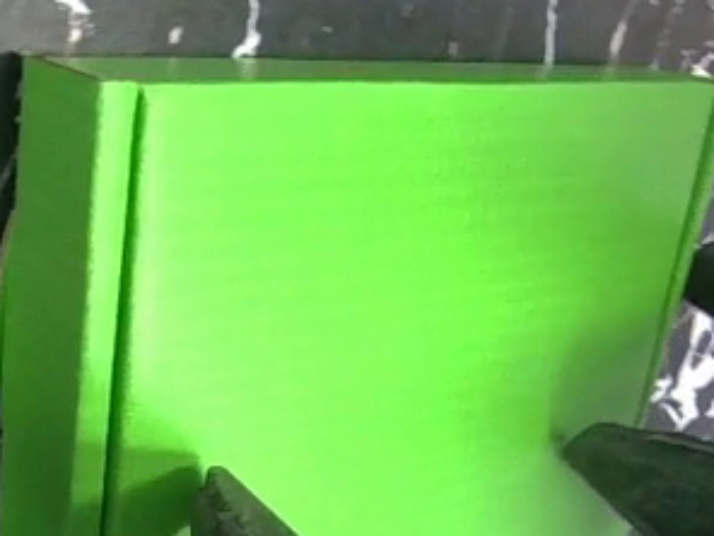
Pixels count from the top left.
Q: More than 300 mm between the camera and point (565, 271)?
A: no
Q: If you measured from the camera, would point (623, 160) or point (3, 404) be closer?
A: That would be point (3, 404).
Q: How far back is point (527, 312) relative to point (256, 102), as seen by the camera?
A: Roughly 50 mm.
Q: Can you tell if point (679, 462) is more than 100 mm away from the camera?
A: yes
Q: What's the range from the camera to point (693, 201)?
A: Around 206 mm.
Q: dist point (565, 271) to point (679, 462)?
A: roughly 36 mm
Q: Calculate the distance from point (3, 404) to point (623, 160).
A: That's roughly 109 mm.
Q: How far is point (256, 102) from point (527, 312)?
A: Approximately 70 mm.
